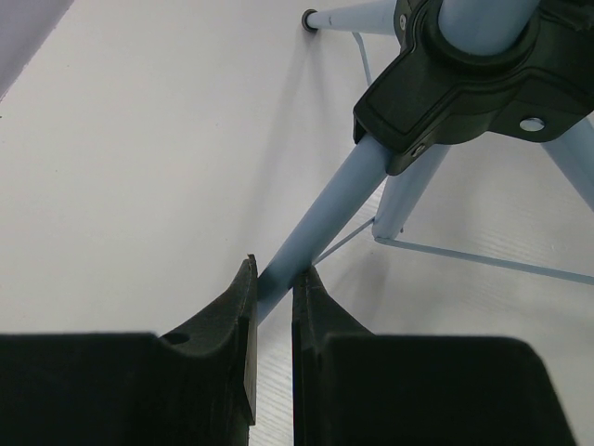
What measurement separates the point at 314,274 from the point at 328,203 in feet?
0.09

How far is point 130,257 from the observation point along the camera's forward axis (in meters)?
0.33

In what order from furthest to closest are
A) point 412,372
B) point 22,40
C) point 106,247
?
point 22,40 → point 106,247 → point 412,372

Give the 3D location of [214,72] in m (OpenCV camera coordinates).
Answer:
(-0.089, -0.162, 0.380)

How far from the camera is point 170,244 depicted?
1.092 ft

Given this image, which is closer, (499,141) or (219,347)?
(219,347)

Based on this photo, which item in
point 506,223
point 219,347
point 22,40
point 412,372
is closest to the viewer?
point 412,372

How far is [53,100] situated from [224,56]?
0.638ft

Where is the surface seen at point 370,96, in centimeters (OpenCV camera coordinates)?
(1.8, -3.3, 9.2)

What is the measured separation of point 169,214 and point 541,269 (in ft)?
1.07

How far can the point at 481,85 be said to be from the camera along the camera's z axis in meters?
0.09

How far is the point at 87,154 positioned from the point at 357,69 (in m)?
0.29

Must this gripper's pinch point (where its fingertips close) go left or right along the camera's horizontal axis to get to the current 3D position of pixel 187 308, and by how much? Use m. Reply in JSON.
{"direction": "left", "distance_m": 0.091}

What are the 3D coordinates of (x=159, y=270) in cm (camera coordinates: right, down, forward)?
(-12.7, 3.9, 32.7)

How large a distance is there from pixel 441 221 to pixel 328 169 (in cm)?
11.0

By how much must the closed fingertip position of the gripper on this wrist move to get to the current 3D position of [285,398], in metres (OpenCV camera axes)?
(-0.005, 0.117, 0.138)

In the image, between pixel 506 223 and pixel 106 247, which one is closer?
pixel 506 223

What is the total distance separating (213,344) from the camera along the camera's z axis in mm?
70

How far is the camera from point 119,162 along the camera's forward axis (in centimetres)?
36.3

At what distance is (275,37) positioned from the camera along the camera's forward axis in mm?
384

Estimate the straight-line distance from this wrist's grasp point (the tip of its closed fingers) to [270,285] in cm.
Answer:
1.4

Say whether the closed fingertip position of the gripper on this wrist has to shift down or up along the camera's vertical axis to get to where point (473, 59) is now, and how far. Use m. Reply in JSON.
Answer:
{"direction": "up", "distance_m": 0.058}

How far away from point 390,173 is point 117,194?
1.060 feet

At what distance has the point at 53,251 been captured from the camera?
344mm

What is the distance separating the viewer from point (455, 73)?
0.288 feet

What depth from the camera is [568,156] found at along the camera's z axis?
0.372 feet

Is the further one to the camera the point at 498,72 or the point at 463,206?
the point at 463,206
